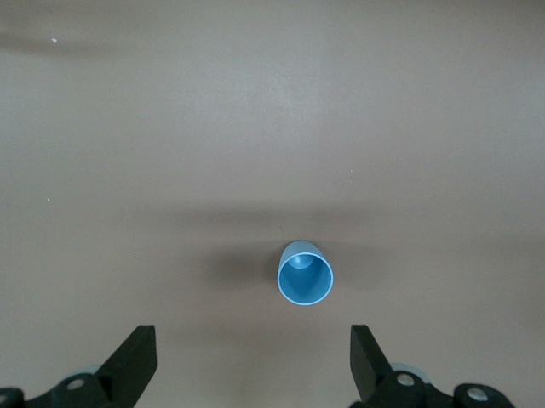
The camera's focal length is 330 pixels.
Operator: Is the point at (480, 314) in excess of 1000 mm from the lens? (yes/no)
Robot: no
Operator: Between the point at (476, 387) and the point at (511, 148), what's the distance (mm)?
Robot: Approximately 565 mm.
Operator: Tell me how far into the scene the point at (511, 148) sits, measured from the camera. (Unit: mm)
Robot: Its depth is about 534 mm.
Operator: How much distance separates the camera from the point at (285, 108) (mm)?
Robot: About 514 mm.
